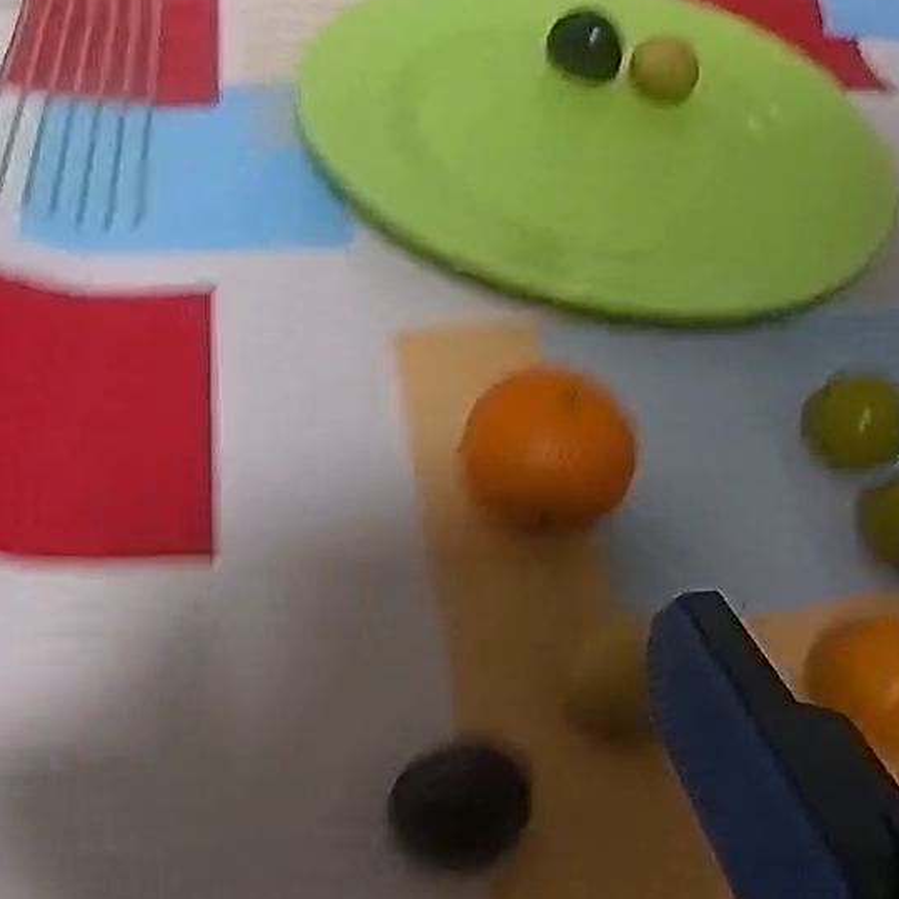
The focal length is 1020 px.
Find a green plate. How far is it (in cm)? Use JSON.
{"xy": [746, 197], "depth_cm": 33.3}
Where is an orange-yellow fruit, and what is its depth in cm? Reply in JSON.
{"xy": [884, 670], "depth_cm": 18.2}
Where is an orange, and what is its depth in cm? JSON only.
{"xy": [551, 451], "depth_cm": 22.2}
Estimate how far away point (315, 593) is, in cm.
22.8
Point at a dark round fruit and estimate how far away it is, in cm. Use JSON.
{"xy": [460, 804], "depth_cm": 17.0}
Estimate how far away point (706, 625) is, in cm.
9.7
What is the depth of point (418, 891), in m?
0.177
